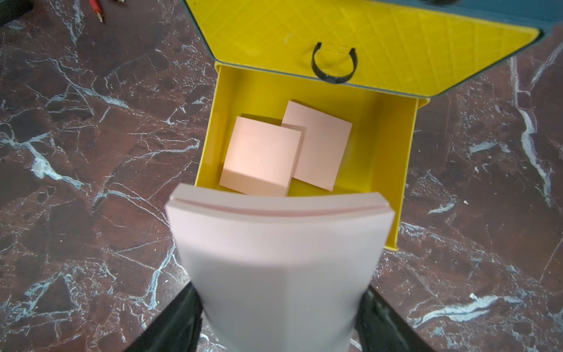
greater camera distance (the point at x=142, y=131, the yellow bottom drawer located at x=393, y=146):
point at x=142, y=131
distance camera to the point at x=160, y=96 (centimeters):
24.7
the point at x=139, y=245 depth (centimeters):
23.3
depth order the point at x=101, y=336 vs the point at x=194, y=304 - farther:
point at x=101, y=336
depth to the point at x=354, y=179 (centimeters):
23.6
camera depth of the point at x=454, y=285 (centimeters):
23.0
